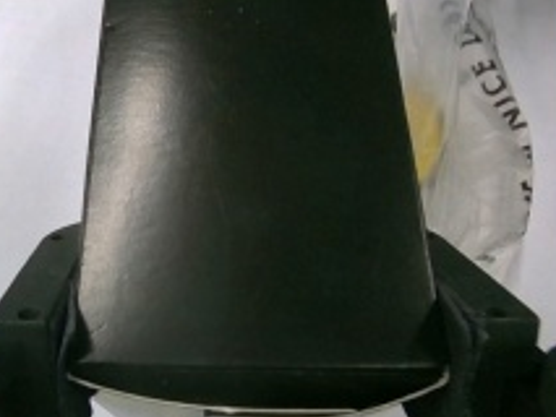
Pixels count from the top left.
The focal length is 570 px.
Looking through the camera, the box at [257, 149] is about 3.6 inches away.
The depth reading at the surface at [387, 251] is 3.4 inches.
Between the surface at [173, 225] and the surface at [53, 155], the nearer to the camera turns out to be the surface at [173, 225].
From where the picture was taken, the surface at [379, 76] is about 3.9 inches away.
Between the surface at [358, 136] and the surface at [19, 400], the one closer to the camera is the surface at [19, 400].
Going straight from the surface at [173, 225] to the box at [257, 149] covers 0.7 inches.
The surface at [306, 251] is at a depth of 3.3 inches.
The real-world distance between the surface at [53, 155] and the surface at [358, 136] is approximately 10.9 inches.
